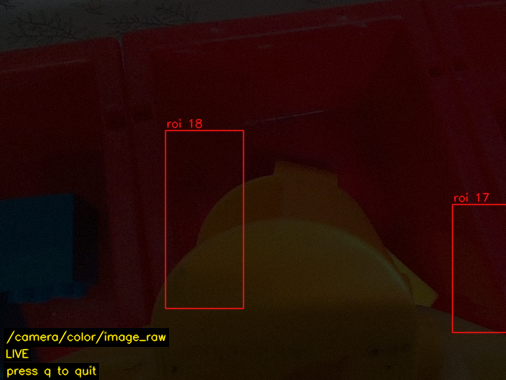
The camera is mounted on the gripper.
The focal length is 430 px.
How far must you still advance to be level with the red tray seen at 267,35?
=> Close to 101 millimetres.
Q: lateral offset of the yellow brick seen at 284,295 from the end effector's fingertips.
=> 3 millimetres to the left, approximately.
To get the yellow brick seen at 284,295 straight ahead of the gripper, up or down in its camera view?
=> I'd say up.
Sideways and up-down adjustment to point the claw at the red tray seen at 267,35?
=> The move is 12 millimetres to the left and 49 millimetres up.
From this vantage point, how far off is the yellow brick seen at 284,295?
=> I'd say 59 millimetres.
